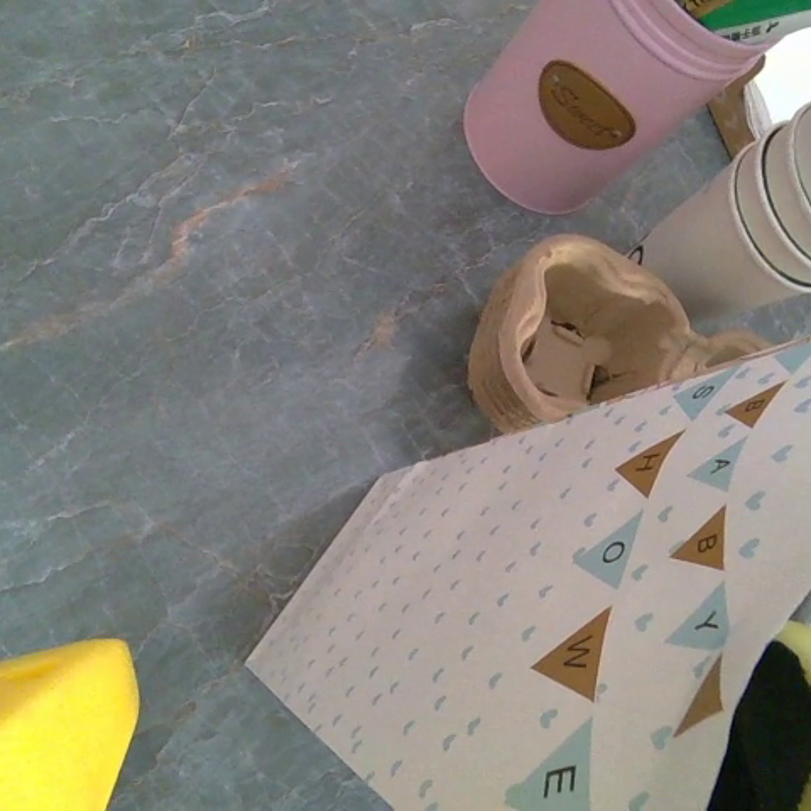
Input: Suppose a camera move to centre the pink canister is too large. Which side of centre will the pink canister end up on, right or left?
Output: Left.
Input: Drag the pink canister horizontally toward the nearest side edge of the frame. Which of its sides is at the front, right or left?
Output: Right.
